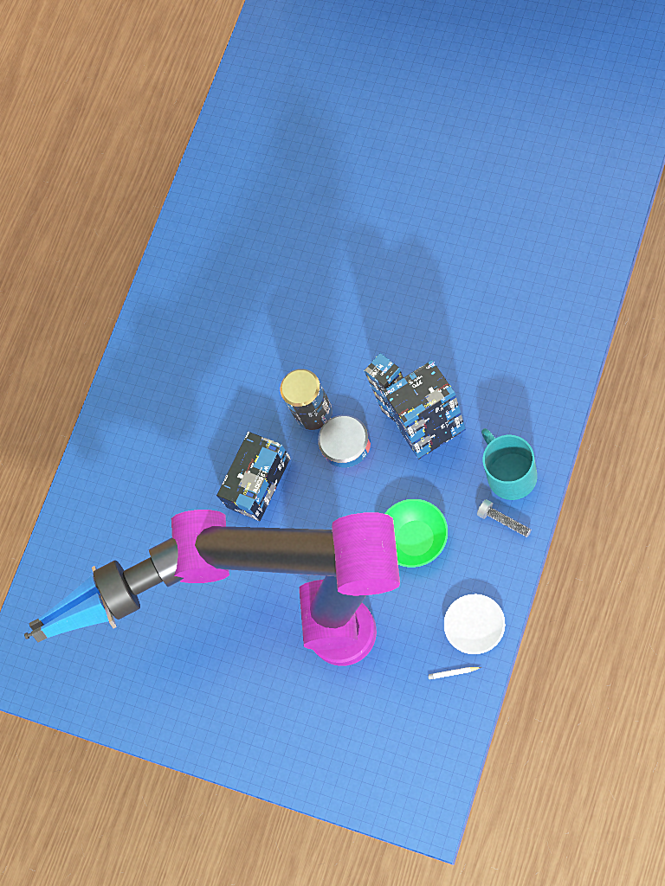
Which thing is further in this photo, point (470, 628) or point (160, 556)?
point (470, 628)

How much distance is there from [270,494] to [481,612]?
1.334 ft

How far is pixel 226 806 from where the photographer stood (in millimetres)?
3018

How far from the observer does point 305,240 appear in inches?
102.89

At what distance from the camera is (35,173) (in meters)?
3.625

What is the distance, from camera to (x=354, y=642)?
2231 mm

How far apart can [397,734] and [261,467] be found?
48.3cm

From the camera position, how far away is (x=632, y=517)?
120.52 inches

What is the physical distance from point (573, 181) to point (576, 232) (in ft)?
0.327

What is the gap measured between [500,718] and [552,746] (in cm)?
11.7

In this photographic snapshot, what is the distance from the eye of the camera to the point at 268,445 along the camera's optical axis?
95.12 inches

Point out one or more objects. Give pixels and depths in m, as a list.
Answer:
- box (424, 409): 2.273 m
- bolt (501, 518): 2.355 m

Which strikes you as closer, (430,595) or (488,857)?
(430,595)

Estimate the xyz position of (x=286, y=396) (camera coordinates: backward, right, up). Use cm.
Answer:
(-238.5, -7.6, 7.6)

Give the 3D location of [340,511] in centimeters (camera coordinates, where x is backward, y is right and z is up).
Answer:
(-243.2, 1.4, -11.4)

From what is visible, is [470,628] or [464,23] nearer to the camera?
[470,628]

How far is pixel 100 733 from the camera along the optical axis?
2382mm

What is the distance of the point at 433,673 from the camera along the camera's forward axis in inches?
90.92
